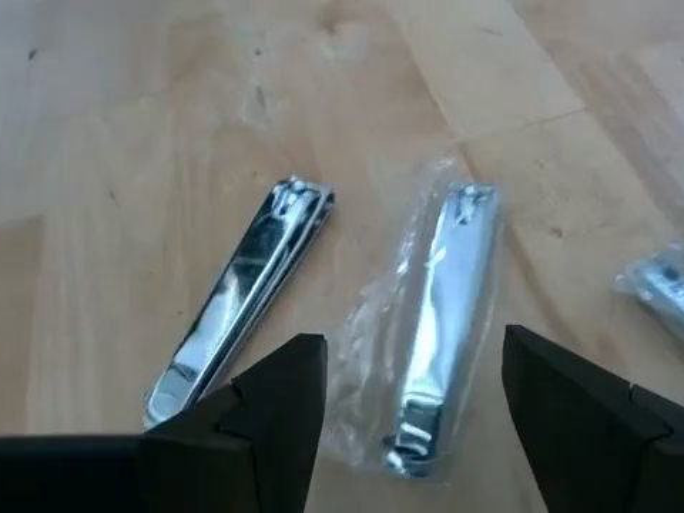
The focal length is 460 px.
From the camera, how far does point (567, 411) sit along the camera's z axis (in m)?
0.074

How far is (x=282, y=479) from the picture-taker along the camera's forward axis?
7.2 centimetres

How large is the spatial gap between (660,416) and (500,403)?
4.8 cm

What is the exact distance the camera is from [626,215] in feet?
0.417

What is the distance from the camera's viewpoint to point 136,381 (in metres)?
0.124

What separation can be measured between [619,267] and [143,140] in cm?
16.0

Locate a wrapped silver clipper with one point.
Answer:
(438,328)

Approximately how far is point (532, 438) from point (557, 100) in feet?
0.377

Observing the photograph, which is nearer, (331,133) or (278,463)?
(278,463)

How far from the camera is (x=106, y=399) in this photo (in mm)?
123

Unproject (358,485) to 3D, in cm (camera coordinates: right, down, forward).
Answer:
(0.4, 5.2, 10.3)

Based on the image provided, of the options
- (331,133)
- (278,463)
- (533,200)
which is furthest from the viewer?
(331,133)

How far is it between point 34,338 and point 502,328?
0.424 ft

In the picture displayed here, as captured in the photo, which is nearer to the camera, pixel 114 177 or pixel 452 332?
pixel 452 332

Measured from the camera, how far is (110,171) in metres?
0.163

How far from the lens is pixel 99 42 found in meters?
0.202

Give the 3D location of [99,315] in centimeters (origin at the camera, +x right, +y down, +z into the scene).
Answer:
(-6.9, 1.7, 13.5)

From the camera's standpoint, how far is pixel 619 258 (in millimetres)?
121
